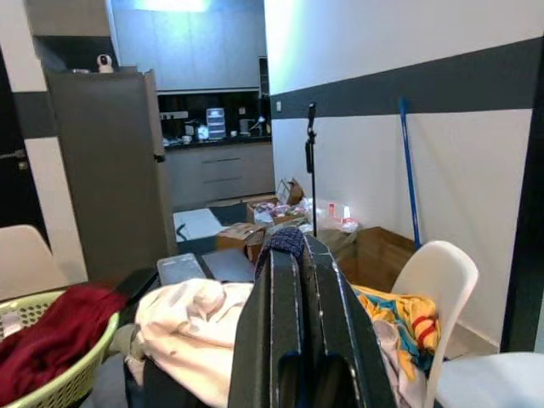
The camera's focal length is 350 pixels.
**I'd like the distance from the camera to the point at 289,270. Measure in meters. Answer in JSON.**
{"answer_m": 0.086}

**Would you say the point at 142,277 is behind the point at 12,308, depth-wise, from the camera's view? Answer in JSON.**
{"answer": true}

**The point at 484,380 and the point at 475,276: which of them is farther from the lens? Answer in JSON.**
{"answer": "point at 484,380"}

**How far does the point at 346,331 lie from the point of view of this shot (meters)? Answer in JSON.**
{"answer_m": 0.069}

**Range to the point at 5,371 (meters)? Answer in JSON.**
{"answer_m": 0.438}

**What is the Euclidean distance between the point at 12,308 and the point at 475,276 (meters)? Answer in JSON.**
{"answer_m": 0.830}

